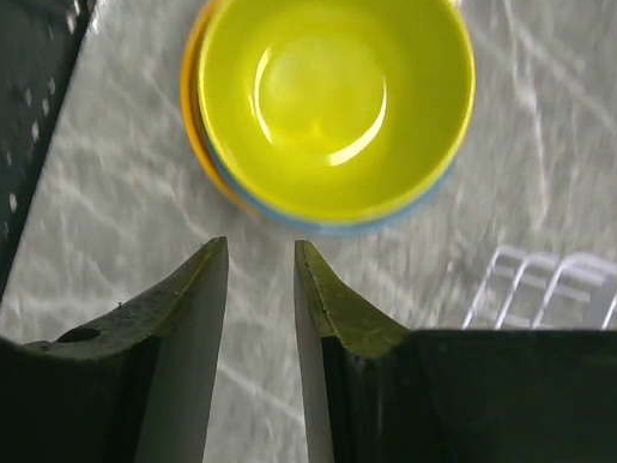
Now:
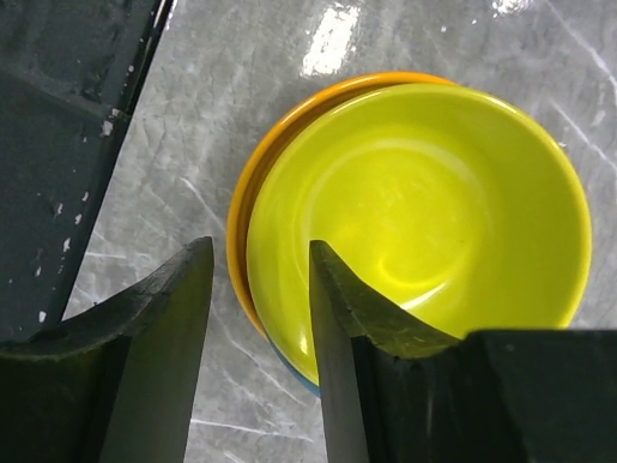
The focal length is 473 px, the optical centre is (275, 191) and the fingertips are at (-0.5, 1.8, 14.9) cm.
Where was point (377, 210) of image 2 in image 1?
[309, 79]
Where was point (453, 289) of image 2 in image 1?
[378, 143]
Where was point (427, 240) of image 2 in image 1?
[354, 104]
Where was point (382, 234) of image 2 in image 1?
[315, 100]
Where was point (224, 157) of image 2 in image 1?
[177, 51]
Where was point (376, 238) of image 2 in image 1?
[310, 104]
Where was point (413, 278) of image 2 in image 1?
[344, 137]
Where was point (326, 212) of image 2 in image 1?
[267, 82]
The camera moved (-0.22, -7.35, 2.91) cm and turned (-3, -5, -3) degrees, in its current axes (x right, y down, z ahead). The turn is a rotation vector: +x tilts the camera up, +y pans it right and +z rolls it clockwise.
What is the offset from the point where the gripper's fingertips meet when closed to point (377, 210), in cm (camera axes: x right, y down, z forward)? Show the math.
Match in image 1: (309, 79)
Lens distortion: small
With the camera's turn undone = (309, 79) rotated by (3, 5, 3) degrees = (358, 54)
Parallax in y = 54 − 210 = -156 px
Pixels from centre = 54 − 191 = -137 px
Depth = (focal length × move down − pixels from centre × move ahead) ÷ parallax = (473 × (-7.35) − (-137) × 2.91) ÷ (-156) = (-3476.55 − (-398.67)) ÷ (-156) = -3077.88 ÷ (-156) = 19.7 cm
Right of the camera = (x − centre x) × depth ÷ focal length = (377 − 275) × 19.7 ÷ 473 = 4.2 cm
Down from the camera = (y − centre y) × depth ÷ focal length = (210 − 191) × 19.7 ÷ 473 = 0.8 cm
Offset = (right, down, depth) − fingertips = (4.2, 0.8, 19.7) − (-0.5, 1.8, 14.9) = (4.7, -1.0, 4.8) cm
Is that point where the fingertips would close? no
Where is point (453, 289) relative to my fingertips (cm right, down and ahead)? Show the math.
Match in image 1: (378, 143)
Lens distortion: small
With the camera's turn undone = (378, 143) rotated by (3, 5, 3) degrees = (426, 123)
Parallax in y = 123 − 289 = -166 px
Pixels from centre = 123 − 191 = -68 px
Depth = (focal length × move down − pixels from centre × move ahead) ÷ parallax = (473 × (-7.35) − (-68) × 2.91) ÷ (-166) = (-3476.55 − (-197.88)) ÷ (-166) = -3278.67 ÷ (-166) = 19.8 cm
Right of the camera = (x − centre x) × depth ÷ focal length = (453 − 275) × 19.8 ÷ 473 = 7.5 cm
Down from the camera = (y − centre y) × depth ÷ focal length = (289 − 191) × 19.8 ÷ 473 = 4.1 cm
Offset = (right, down, depth) − fingertips = (7.5, 4.1, 19.8) − (-0.5, 1.8, 14.9) = (8.0, 2.3, 4.9) cm
Is that point where the fingertips would close? no
